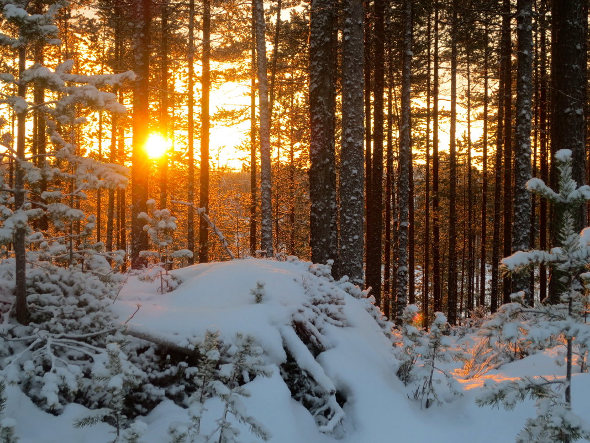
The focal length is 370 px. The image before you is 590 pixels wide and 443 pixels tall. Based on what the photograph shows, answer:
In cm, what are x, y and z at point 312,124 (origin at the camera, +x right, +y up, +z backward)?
(45, 241, -931)

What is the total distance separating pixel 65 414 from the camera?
2869 mm

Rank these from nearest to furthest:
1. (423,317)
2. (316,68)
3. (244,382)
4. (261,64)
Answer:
(244,382) → (316,68) → (261,64) → (423,317)

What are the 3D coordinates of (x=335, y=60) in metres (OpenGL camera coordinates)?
(1.29, 5.21, -12.04)

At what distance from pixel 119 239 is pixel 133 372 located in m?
24.9

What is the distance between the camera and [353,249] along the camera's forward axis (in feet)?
29.0

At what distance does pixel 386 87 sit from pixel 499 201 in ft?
28.8

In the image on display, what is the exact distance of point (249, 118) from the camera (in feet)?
61.6

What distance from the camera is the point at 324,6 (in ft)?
29.6

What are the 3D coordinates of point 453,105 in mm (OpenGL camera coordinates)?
(6804, 4946, -15977)

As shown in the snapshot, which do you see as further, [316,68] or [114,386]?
[316,68]

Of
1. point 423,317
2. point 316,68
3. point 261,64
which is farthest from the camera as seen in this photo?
point 423,317

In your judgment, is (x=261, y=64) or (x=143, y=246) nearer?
(x=143, y=246)

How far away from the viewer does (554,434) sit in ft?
7.72

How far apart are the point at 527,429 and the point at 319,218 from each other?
6.95 metres

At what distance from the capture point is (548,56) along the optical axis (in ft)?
55.6

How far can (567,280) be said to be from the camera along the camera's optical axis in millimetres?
2889

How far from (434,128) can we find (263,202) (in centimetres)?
1049

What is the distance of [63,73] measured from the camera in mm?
3512

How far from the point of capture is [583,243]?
2830 mm

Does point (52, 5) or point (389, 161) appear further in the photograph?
point (389, 161)

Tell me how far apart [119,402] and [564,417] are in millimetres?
2835

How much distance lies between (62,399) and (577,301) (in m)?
4.12
